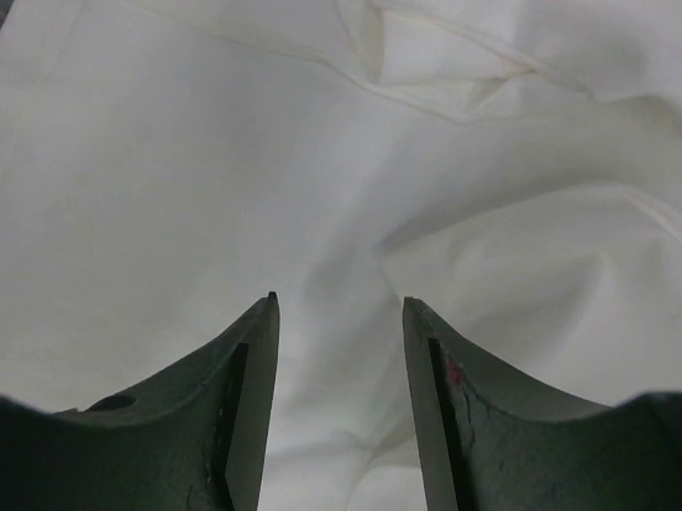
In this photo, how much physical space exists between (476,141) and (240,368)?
0.423 ft

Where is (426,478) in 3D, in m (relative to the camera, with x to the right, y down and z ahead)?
(0.020, 0.052, 0.114)

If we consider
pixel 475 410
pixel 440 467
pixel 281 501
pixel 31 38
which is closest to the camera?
pixel 475 410

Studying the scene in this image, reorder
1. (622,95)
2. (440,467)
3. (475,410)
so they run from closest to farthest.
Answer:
1. (475,410)
2. (440,467)
3. (622,95)

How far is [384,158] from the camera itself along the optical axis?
0.179 meters

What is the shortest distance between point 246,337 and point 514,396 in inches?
2.34

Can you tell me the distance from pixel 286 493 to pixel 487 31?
0.608 ft

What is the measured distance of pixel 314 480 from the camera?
194mm

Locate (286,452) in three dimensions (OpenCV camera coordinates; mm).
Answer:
(-22, 78, 192)

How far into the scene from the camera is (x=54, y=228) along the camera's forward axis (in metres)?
0.179

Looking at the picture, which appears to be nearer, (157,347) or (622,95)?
(622,95)

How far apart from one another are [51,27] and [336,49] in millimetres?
102

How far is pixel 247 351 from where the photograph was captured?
0.102 metres

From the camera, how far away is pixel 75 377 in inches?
7.35

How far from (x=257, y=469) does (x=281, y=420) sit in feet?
0.258

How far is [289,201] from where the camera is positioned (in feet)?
0.590

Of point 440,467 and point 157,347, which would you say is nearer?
point 440,467

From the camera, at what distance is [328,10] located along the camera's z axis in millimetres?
172

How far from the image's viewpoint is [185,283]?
0.599 feet

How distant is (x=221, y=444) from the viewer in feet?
0.267

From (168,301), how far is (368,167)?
0.091 metres

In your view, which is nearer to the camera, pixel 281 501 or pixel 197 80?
pixel 197 80

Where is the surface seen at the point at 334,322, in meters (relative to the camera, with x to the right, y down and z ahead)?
(-0.003, 0.026, 0.186)
